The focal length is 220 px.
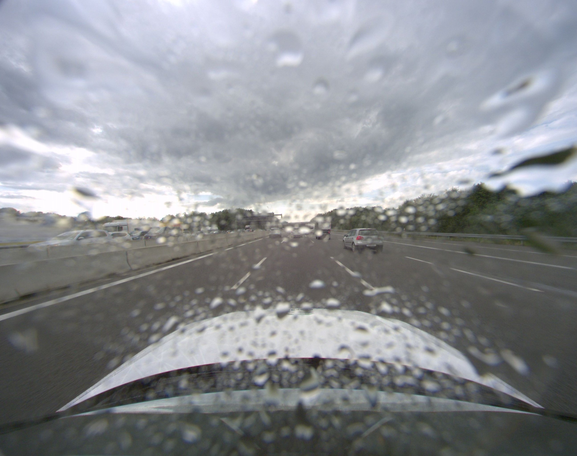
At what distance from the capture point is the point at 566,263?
813cm

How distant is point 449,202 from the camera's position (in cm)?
4216

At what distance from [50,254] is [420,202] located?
57.7 m

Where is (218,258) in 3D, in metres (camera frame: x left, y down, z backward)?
(3.91, 1.68, -11.49)

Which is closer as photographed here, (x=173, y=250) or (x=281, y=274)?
(x=281, y=274)

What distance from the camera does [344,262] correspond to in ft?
30.9

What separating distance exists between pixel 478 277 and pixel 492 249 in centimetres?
1046

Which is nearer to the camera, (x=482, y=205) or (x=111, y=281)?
(x=111, y=281)

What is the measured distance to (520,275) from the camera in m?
6.43

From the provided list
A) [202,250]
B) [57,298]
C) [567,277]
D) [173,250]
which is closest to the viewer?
[57,298]

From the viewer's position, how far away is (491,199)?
33415 millimetres

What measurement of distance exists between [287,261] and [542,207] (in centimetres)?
3428

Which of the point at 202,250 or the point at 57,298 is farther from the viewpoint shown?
the point at 202,250

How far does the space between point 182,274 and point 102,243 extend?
8.42 meters

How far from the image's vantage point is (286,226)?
110ft

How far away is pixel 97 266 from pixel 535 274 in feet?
45.3

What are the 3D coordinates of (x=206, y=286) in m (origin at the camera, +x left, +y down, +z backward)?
(2.34, 1.61, -5.87)

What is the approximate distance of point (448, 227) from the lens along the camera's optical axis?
123 ft

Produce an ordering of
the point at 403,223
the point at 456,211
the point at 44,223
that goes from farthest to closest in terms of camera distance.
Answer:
the point at 403,223 > the point at 456,211 > the point at 44,223

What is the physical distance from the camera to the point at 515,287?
529 cm

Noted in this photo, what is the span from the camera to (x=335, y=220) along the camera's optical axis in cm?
5396

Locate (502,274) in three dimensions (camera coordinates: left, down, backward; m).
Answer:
(-6.46, 1.45, -6.64)

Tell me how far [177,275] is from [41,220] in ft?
80.1
